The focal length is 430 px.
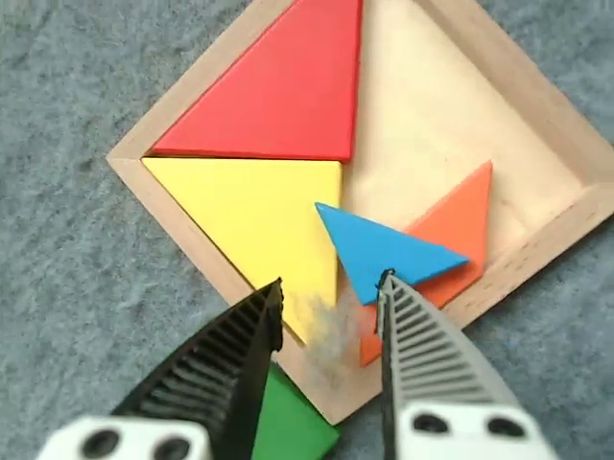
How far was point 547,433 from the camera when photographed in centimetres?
13.9

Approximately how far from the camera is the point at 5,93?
165 mm

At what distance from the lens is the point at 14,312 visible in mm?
170

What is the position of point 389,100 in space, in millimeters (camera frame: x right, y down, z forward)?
(26, -41, 138)

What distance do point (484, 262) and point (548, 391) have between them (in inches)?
1.86

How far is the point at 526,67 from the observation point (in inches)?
4.96

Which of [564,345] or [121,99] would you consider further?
[121,99]

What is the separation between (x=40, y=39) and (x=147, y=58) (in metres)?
0.044

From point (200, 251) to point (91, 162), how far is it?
5.6cm

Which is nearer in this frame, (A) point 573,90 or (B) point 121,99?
(A) point 573,90

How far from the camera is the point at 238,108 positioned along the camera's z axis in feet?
0.459

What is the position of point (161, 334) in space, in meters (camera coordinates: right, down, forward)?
(-0.053, 0.039, 0.160)

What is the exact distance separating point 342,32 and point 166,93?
0.199 feet

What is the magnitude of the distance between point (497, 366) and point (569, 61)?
0.097 metres

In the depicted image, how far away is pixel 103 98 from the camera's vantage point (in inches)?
6.22

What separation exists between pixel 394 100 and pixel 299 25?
3.8 centimetres

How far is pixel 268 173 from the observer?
0.458 feet

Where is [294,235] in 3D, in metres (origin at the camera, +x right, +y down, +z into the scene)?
(-0.004, 0.002, 0.139)

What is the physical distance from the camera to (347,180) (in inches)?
5.59

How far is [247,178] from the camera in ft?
0.462
